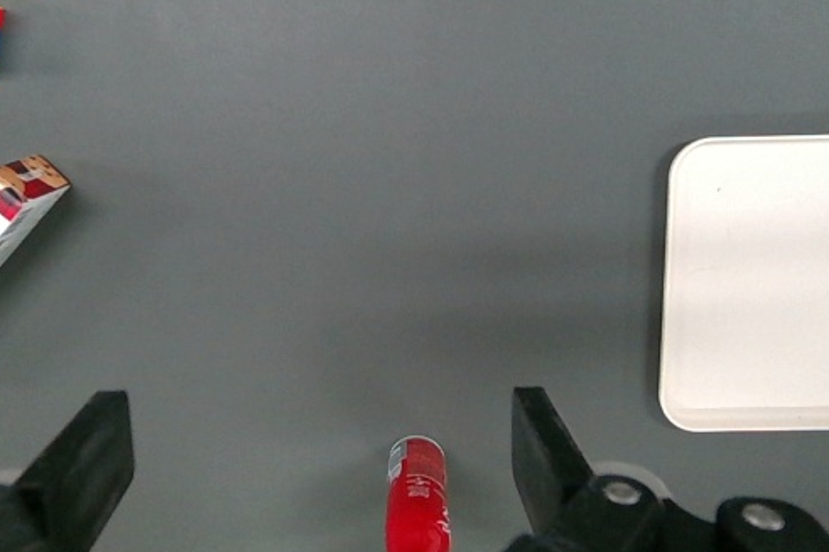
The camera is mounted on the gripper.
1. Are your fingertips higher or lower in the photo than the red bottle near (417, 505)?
Higher
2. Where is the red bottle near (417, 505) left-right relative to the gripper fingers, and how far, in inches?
Right: 2.2 inches
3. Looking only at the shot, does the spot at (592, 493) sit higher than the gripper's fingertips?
No
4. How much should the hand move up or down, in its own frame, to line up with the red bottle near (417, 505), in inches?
Down: 10.2 inches
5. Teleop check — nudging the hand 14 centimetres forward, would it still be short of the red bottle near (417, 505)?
Yes
